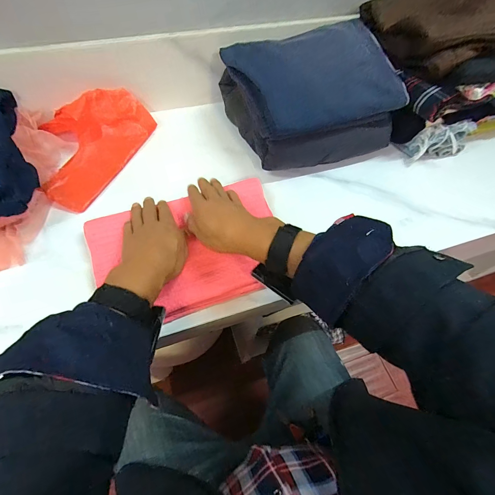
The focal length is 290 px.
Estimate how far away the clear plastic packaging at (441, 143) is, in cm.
57.8
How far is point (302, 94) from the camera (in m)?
0.487
